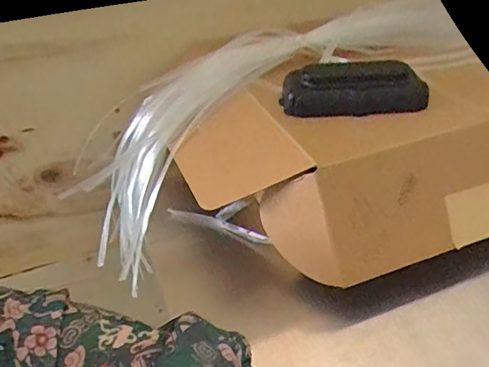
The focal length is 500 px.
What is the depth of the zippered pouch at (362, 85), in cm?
37.9
